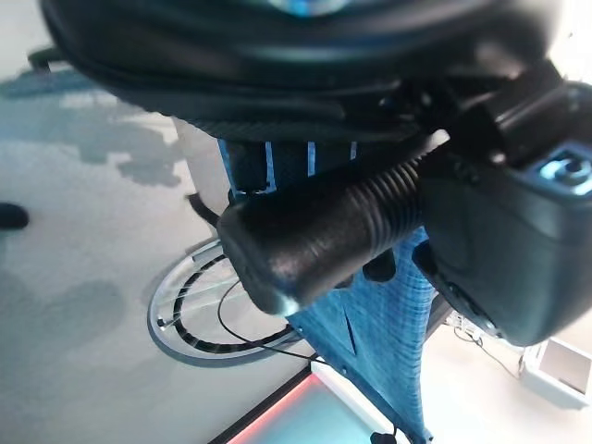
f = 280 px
**Which has the larger depth value, the spot at pixel column 9, row 116 or the spot at pixel column 461, row 135? Tell me briefly.**
The spot at pixel column 9, row 116 is deeper.

**With the spot at pixel column 477, row 278 as zero, what's the depth of the spot at pixel column 47, row 298? Tell me briefly.**
The spot at pixel column 47, row 298 is farther by 22.5 in.

**What's the depth of the spot at pixel column 382, row 371 in this frame? Tell me briefly.**
That's 11.0 in.

**Along the viewing direction, how far away is the spot at pixel column 162, row 169? Tell me briefly.**
It's roughly 28.3 in from the lens.

